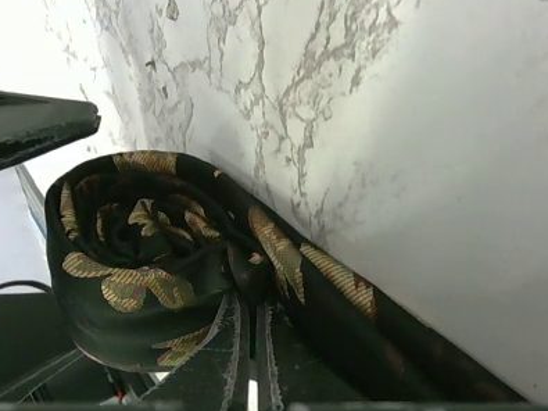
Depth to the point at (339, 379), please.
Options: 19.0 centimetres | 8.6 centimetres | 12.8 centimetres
8.6 centimetres
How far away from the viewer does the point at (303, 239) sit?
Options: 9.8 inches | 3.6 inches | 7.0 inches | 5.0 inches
5.0 inches
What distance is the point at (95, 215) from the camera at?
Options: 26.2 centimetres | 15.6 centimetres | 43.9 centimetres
15.6 centimetres
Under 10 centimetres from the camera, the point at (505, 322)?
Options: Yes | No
Yes
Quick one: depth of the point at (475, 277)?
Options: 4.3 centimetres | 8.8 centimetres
8.8 centimetres
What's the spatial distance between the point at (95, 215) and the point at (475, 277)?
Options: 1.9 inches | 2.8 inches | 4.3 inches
4.3 inches
